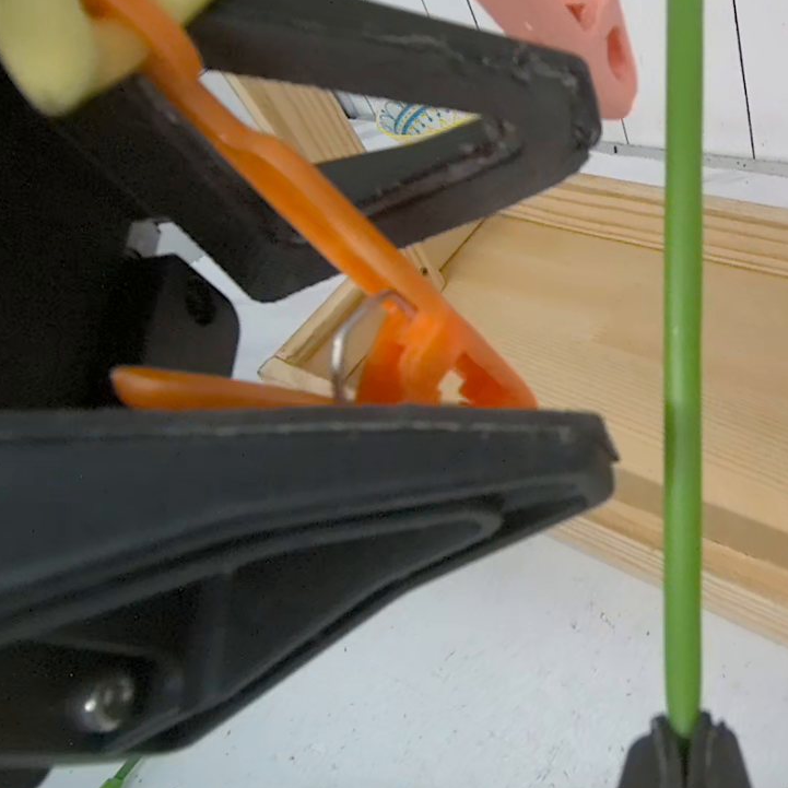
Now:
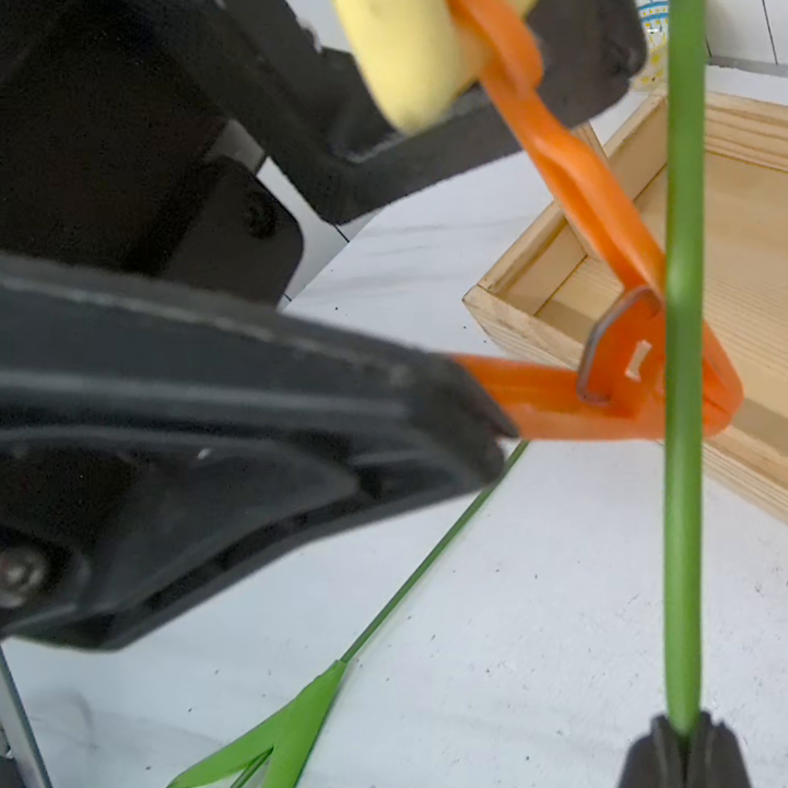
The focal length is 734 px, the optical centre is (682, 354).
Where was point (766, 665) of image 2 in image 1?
[584, 697]
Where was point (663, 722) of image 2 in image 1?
on the gripper
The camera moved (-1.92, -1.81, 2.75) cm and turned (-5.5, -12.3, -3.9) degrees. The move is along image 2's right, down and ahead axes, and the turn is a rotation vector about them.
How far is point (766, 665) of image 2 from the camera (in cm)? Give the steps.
Same point in image 1: (584, 697)
Lens distortion: small, but non-square pixels can throw off triangulation
Depth by eye: about 36.3 cm
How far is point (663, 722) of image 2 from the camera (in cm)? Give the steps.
Same point in image 1: it moves with the camera, so can't triangulate
Depth by eye: about 9.1 cm
